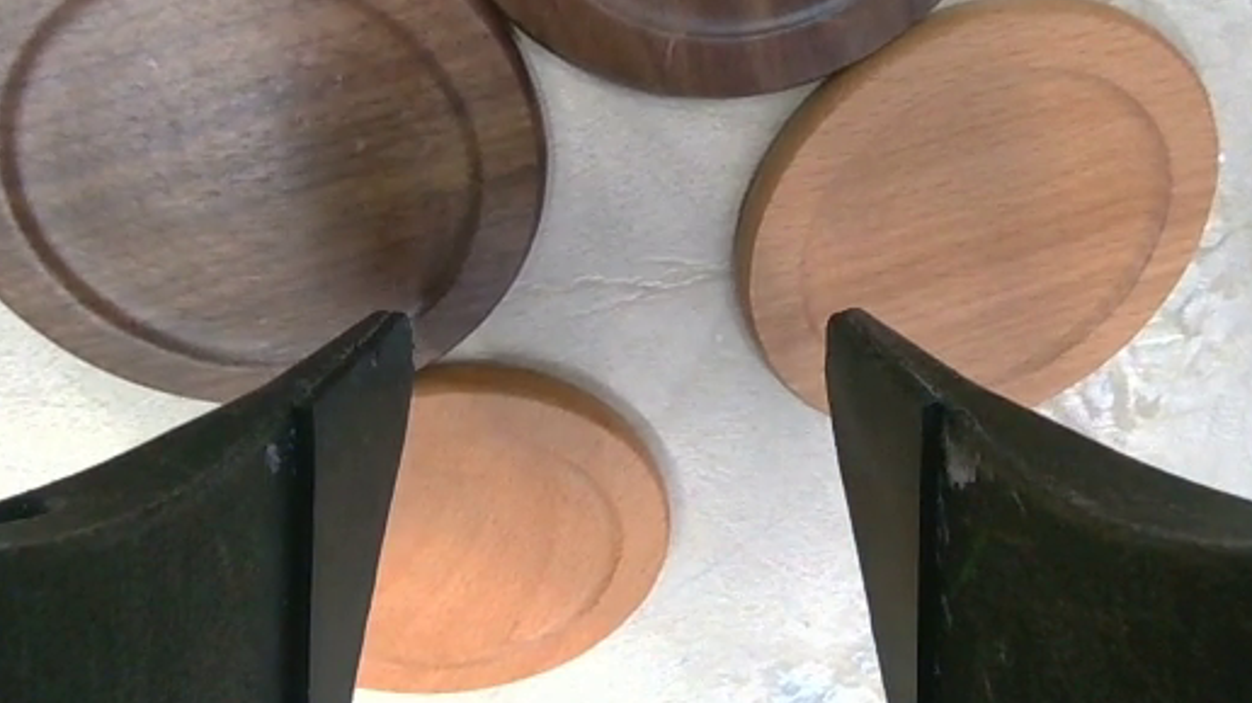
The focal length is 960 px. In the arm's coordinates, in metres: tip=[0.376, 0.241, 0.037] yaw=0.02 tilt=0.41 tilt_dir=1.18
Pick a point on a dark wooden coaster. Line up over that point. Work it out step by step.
Dark wooden coaster: at (229, 122)
Going straight down, the gripper lands at: (597, 255)
Error right in the image: about -0.054 m
Error up in the image: about 0.032 m
Image right, in the arm's axes = (cos(yaw), sin(yaw)) = (cos(0.02), sin(0.02)) = (1.000, 0.020)
Image up, in the arm's axes = (-sin(yaw), cos(yaw)) = (-0.020, 1.000)
Move = error right * image right + error up * image up = -0.054 * (1.000, 0.020) + 0.032 * (-0.020, 1.000) = (-0.055, 0.031) m
Target = tip + move = (0.376, 0.241) + (-0.055, 0.031) = (0.321, 0.272) m
Length of the move = sqrt((-0.055)^2 + 0.031^2) = 0.063 m
Lined up before moving (within 0.02 m)? 0.063 >= 0.02, so no
